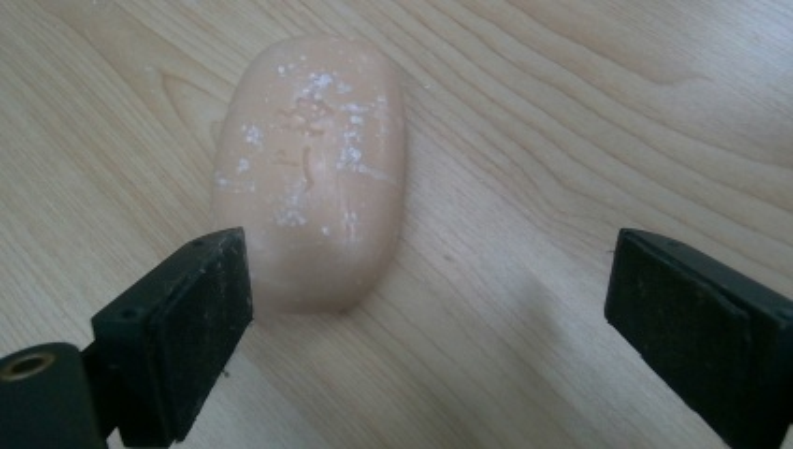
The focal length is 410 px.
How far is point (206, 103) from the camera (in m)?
0.152
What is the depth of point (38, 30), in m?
0.167
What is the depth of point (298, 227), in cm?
10.9
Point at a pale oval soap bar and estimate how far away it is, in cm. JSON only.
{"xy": [309, 161], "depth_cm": 11.3}
